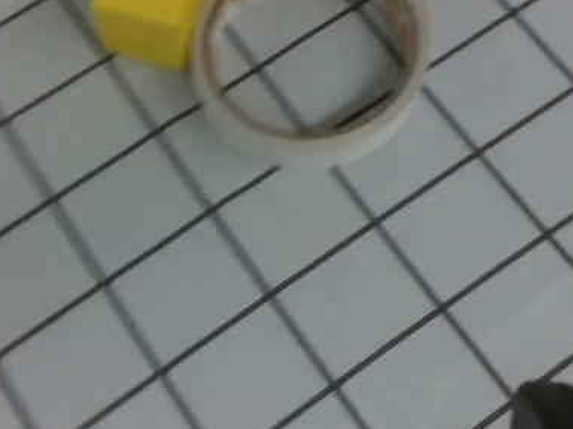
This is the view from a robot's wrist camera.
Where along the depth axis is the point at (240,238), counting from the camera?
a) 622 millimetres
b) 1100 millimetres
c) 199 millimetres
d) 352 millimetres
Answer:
d
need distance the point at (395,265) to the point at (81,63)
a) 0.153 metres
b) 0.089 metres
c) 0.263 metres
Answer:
a
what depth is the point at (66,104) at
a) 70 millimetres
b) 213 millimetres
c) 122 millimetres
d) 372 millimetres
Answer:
d
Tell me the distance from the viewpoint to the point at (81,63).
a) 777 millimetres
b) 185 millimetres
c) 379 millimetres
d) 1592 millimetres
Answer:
c
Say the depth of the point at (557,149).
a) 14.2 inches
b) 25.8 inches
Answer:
a
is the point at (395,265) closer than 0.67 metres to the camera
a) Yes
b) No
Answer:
a
